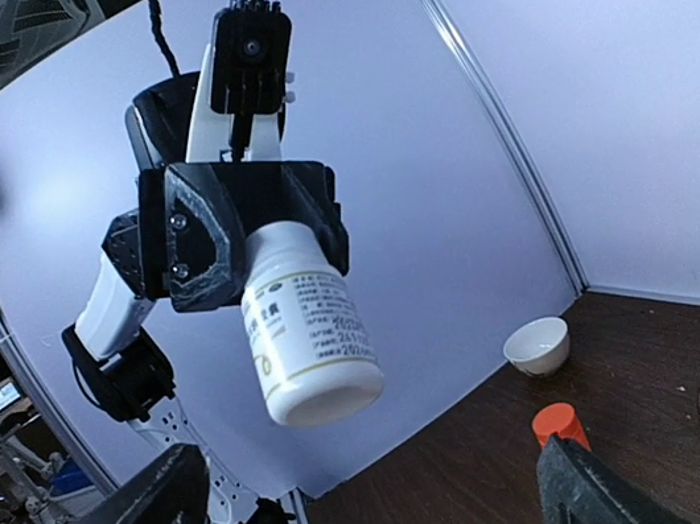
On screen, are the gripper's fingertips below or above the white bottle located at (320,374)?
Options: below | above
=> below
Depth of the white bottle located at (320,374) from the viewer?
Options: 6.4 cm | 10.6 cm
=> 10.6 cm
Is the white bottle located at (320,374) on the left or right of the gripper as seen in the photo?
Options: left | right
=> left
